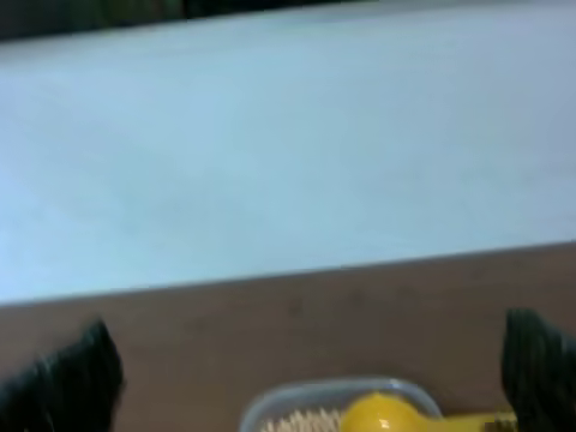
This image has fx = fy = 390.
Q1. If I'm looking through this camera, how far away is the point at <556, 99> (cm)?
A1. 53.3 cm

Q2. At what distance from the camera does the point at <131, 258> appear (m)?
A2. 0.614 m

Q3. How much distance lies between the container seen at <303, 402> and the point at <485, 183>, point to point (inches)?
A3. 17.0 in

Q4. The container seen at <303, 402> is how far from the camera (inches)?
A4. 13.1 in

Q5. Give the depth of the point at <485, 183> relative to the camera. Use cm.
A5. 57.8 cm

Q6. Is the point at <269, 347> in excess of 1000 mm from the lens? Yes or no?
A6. No

